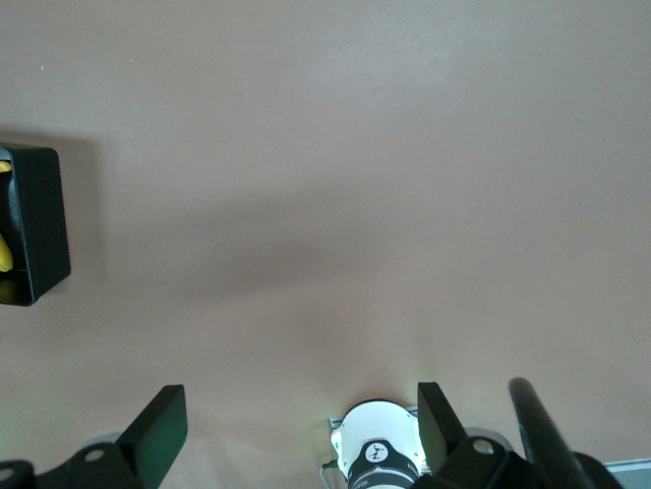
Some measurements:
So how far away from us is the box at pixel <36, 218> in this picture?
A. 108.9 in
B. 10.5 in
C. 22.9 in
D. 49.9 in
C.
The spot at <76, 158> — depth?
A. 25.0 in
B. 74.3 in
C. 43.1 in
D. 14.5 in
A.
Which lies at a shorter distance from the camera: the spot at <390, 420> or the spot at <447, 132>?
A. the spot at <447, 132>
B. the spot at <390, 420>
A.
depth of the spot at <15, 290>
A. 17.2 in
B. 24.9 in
B.
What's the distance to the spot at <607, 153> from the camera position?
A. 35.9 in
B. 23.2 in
B.
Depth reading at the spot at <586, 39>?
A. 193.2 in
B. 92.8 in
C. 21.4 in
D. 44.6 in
C.
